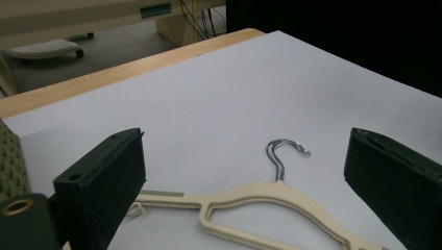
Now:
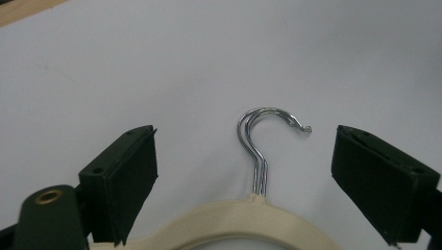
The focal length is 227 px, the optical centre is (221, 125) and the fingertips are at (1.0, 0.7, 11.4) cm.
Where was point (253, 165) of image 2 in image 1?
[275, 170]
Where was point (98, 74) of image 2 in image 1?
[180, 111]
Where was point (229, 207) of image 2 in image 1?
[263, 187]
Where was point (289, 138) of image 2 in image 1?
[297, 158]
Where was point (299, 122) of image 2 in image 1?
[303, 148]
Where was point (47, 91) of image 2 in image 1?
[151, 118]
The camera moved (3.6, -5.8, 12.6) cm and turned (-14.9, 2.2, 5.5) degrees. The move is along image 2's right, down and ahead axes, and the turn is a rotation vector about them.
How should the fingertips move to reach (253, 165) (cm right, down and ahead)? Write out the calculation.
In image 1: (275, 170)
Lens distortion: small
With the camera's turn undone = (275, 170) rotated by (14.9, -2.2, -5.5) degrees = (266, 105)
Disparity in y = 105 − 165 = -60 px
Pixels from centre = 105 − 125 = -20 px
Depth = (focal length × move down − pixels from centre × move ahead) / disparity = (227 × (-5.8) − (-20) × 12.6) / (-60) = (-1316.6 − (-252)) / (-60) = -1064.6 / (-60) = 17.7 cm
Right of the camera = (x − centre x) × depth / focal length = (253 − 221) × 17.7 / 227 = 2.5 cm
Down from the camera = (y − centre y) × depth / focal length = (165 − 125) × 17.7 / 227 = 3.1 cm
From the fingertips = (right, down, depth) − fingertips = (2.5, 3.1, 17.7) − (1.0, 0.7, 11.4) = (1.5, 2.4, 6.3) cm
Between the fingers? no
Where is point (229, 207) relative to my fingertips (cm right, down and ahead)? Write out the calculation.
In image 1: (263, 187)
Lens distortion: small
With the camera's turn undone = (263, 187) rotated by (14.9, -2.2, -5.5) degrees = (256, 123)
Disparity in y = 123 − 207 = -84 px
Pixels from centre = 123 − 125 = -2 px
Depth = (focal length × move down − pixels from centre × move ahead) / disparity = (227 × (-5.8) − (-2) × 12.6) / (-84) = (-1316.6 − (-25.2)) / (-84) = -1291.4 / (-84) = 15.4 cm
Right of the camera = (x − centre x) × depth / focal length = (229 − 221) × 15.4 / 227 = 0.5 cm
Down from the camera = (y − centre y) × depth / focal length = (207 − 125) × 15.4 / 227 = 5.6 cm
From the fingertips = (right, down, depth) − fingertips = (0.5, 5.6, 15.4) − (1.0, 0.7, 11.4) = (-0.5, 4.9, 4.0) cm
Between the fingers? no
